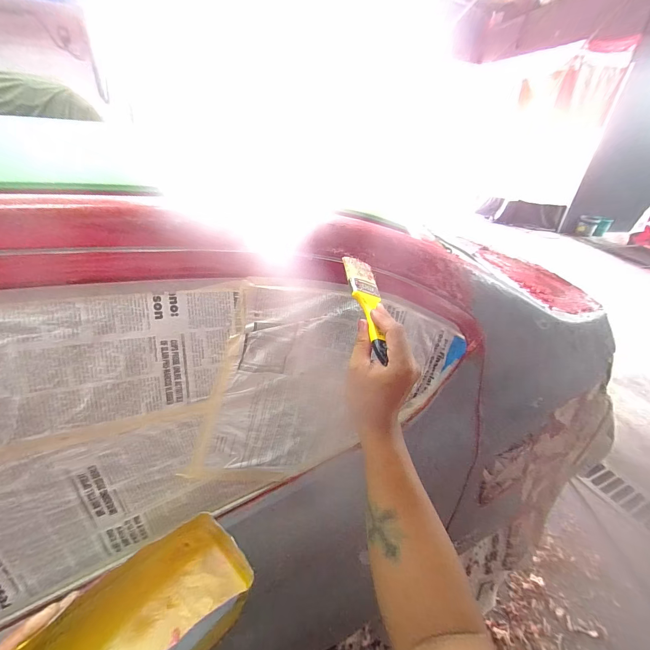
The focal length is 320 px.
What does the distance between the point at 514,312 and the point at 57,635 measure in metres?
0.90

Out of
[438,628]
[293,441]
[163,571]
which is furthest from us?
[293,441]

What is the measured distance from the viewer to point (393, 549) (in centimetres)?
35.0

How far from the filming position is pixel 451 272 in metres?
0.62

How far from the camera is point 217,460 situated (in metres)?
0.45

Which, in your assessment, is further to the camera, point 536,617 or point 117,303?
point 536,617

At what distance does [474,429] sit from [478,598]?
0.89 metres

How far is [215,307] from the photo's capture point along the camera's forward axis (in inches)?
16.57

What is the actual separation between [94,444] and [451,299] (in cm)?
59.6

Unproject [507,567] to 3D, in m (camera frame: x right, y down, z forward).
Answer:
(0.622, 0.825, 1.103)

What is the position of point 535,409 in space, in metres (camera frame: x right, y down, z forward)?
(0.503, 0.202, 0.776)

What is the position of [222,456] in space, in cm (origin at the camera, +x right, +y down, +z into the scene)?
(-14.2, 18.3, 45.1)

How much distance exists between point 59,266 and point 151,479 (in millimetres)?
274

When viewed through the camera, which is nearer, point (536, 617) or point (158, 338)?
point (158, 338)

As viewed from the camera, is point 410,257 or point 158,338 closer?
point 158,338

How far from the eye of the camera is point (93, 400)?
36.8 centimetres

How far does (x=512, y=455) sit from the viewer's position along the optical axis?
2.589ft

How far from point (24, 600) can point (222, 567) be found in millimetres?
237

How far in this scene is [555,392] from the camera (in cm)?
82.2

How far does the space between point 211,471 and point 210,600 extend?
0.481 feet

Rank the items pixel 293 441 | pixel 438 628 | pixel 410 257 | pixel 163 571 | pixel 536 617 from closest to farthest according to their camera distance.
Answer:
pixel 438 628 → pixel 163 571 → pixel 293 441 → pixel 410 257 → pixel 536 617

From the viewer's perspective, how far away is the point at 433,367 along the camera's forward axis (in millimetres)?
625

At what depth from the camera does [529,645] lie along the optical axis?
1.23 meters
